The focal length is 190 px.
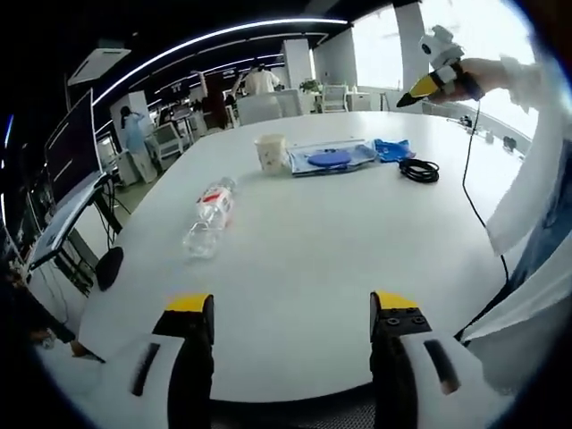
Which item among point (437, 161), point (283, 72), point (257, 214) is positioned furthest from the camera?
point (283, 72)

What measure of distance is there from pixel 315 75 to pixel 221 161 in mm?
6169

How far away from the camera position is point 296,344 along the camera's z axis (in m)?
0.150

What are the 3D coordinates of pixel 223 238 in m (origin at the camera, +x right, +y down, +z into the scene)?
(-0.108, 0.040, 0.282)

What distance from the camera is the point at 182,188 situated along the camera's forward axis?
464 mm

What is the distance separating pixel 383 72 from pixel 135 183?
5.621m

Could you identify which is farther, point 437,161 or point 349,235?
point 437,161

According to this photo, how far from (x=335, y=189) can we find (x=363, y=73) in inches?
177.81

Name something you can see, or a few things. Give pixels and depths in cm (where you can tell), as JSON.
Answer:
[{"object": "coiled black cable", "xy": [418, 169]}, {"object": "blue disc", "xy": [329, 158], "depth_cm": 44.0}, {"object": "white table", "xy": [304, 259], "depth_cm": 23.3}, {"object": "blue packet", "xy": [391, 148], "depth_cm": 45.3}, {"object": "paper cup", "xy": [270, 152], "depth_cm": 38.2}, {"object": "white sleeve", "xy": [527, 179]}]

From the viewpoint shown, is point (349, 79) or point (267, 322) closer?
point (267, 322)

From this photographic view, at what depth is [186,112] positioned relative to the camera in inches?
106.83

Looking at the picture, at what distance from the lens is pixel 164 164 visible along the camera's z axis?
2.733m

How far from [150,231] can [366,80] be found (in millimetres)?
4596

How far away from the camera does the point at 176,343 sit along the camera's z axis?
0.173 feet

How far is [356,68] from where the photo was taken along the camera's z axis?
336.8 cm

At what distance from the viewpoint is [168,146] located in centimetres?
236.0

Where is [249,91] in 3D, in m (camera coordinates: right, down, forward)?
(-0.642, -1.824, 2.369)

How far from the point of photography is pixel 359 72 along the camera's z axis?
3.319 m
